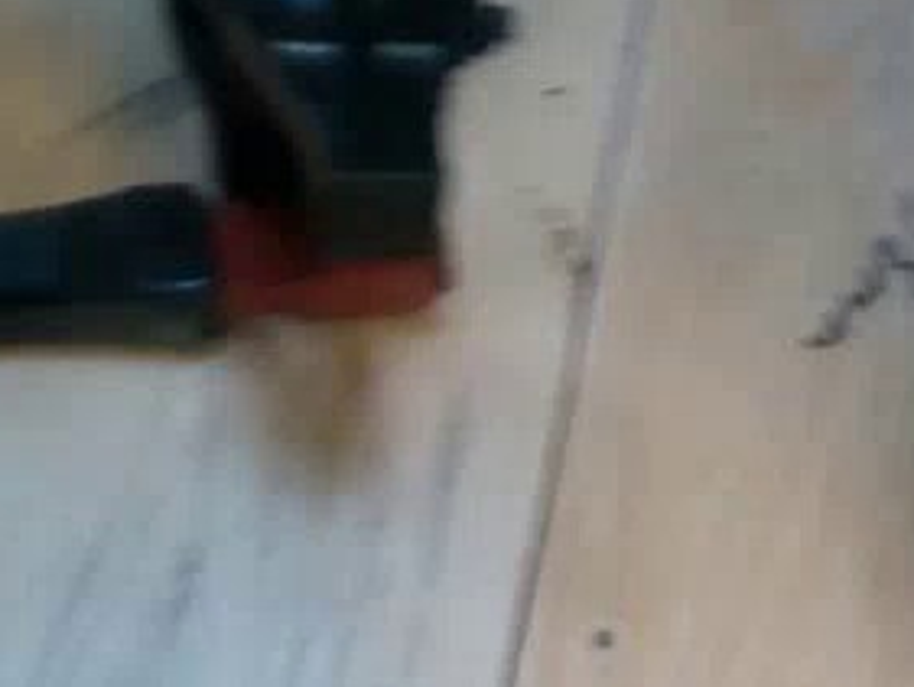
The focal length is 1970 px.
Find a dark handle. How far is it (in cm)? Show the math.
Position in the image: (112, 268)
Opposite edges: (26, 213), (36, 340)
Size in the image = √((36 − 26)² + (340 − 213)²) = 127 px
Physical size ≈ 2.5 cm
Distance from the camera = focal length × physical size / size in the image = 1970 × 2.5 / 127 = 38.8 cm
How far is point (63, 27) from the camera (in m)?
0.438
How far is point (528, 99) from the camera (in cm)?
44.2
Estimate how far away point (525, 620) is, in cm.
37.8
